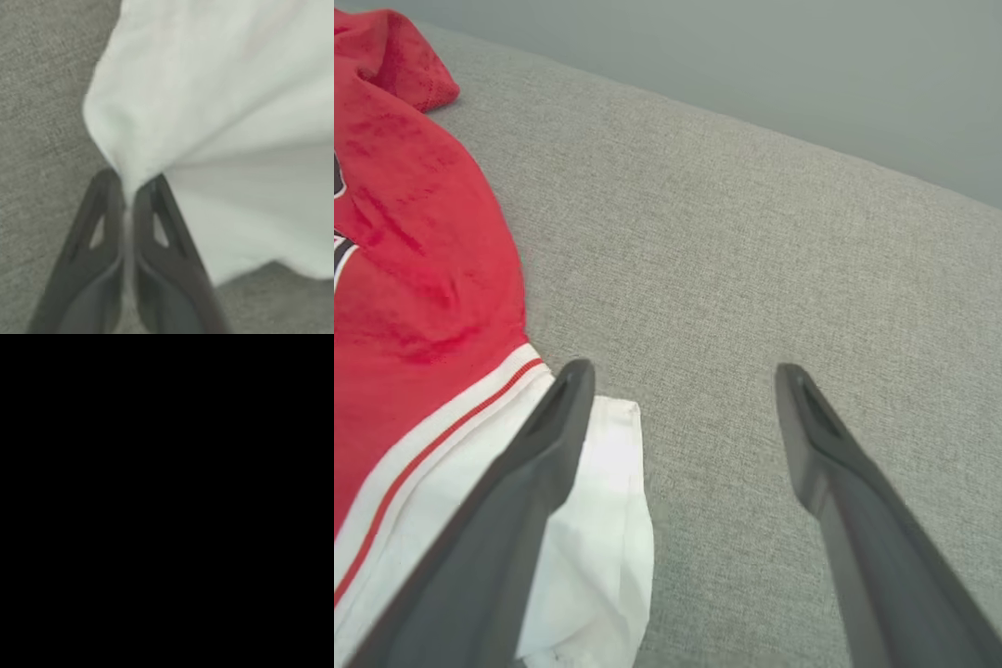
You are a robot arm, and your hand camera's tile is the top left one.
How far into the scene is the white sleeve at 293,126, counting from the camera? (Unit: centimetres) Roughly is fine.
14cm
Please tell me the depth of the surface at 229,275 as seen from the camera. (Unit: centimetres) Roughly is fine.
15cm
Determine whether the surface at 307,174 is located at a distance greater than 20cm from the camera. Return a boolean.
False
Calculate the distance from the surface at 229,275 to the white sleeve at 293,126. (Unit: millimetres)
48mm
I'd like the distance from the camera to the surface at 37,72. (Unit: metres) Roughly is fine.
0.16m
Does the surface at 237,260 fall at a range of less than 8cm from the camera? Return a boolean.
False
